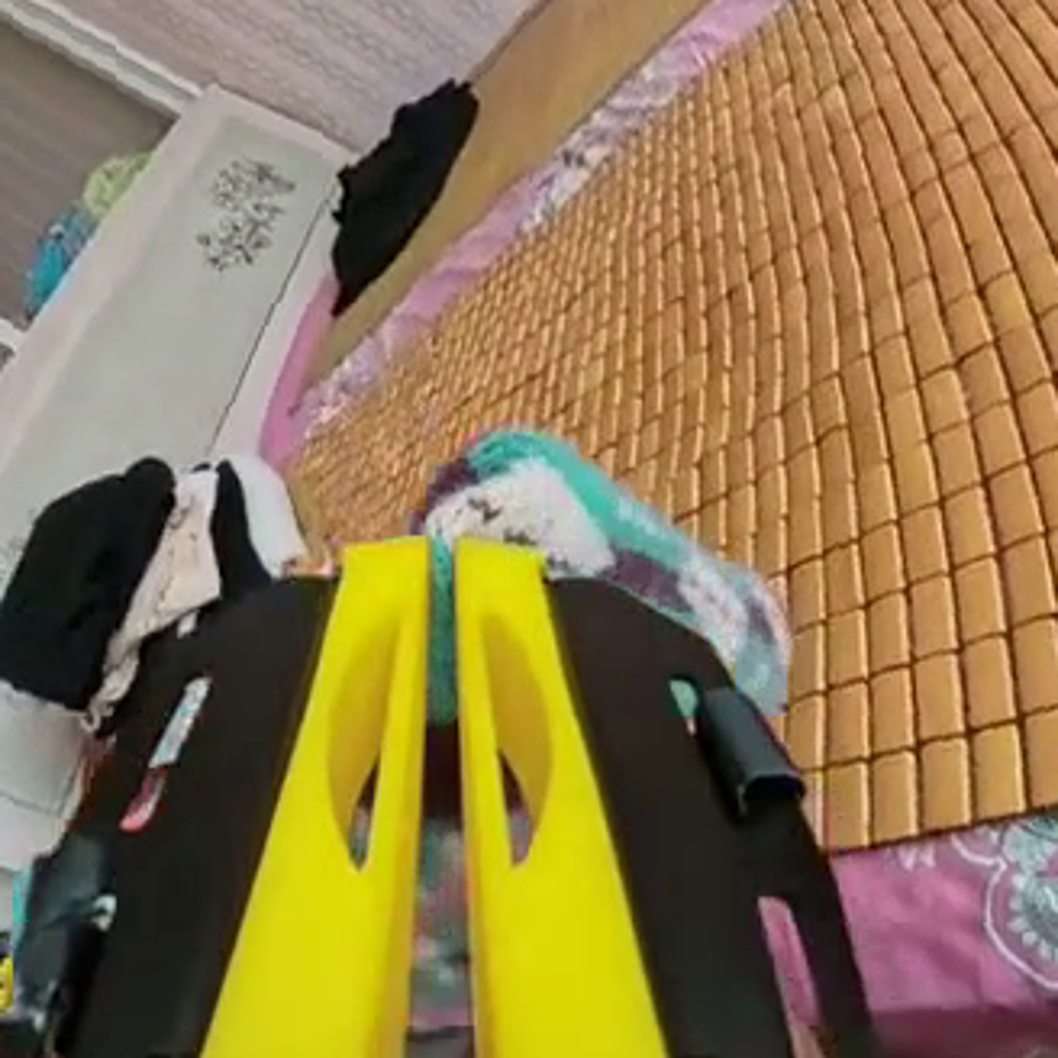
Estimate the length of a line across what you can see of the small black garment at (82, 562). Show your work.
Actual span ≈ 29.3 cm
Endpoints: (26, 691), (123, 469)
Span in the image = √((123 − 26)² + (691 − 469)²) = 242 px
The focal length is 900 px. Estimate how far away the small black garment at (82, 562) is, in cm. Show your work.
Depth = focal length × actual span ÷ span in the image = 900 × 29.3 ÷ 242 = 109.0 cm
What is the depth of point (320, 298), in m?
1.972
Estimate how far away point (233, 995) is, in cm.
6.5
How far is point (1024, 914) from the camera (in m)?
0.294
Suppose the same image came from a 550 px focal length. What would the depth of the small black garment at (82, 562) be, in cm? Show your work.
Depth = focal length × actual span ÷ span in the image = 550 × 29.3 ÷ 242 = 66.6 cm
